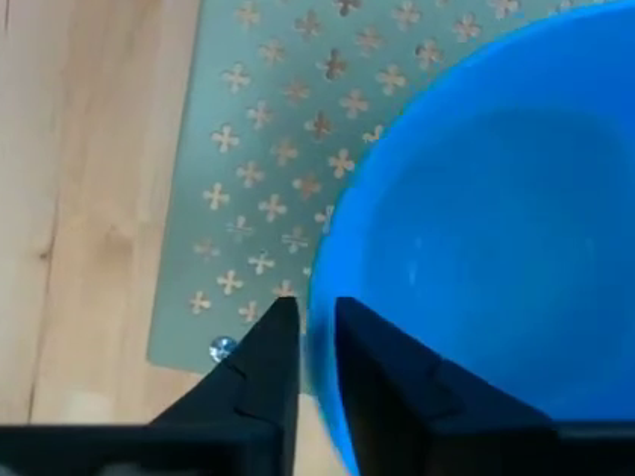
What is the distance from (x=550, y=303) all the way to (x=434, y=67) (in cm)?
7.4

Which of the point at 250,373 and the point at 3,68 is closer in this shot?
the point at 250,373

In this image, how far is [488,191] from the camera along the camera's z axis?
0.442ft

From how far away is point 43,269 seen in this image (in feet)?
0.89

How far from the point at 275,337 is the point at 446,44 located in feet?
0.31

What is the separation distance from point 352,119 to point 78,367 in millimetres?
244

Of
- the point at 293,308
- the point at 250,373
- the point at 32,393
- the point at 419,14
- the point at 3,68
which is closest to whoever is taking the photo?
the point at 250,373

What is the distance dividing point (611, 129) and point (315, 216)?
0.08 m

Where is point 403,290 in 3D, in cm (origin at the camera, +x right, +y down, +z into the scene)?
(2.3, 1.4, 13.8)

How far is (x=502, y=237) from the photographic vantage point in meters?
0.14

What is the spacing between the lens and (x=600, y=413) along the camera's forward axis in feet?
0.47

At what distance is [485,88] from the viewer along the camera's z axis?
0.360 ft

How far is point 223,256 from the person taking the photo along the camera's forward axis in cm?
14.2

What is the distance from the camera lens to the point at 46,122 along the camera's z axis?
0.834 feet

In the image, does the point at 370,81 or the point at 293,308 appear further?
the point at 370,81

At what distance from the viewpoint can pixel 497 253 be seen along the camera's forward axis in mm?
140

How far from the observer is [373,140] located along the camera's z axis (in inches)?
5.39

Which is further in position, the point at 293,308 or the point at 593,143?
the point at 593,143

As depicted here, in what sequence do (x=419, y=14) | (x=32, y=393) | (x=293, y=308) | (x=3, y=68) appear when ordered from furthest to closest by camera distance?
(x=32, y=393) → (x=3, y=68) → (x=419, y=14) → (x=293, y=308)

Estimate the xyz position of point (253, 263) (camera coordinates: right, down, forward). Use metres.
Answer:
(-0.019, 0.007, 0.143)

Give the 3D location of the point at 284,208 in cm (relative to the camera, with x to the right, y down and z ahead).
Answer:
(-1.0, -0.8, 14.0)

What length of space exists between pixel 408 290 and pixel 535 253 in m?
0.04

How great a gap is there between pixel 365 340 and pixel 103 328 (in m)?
0.24
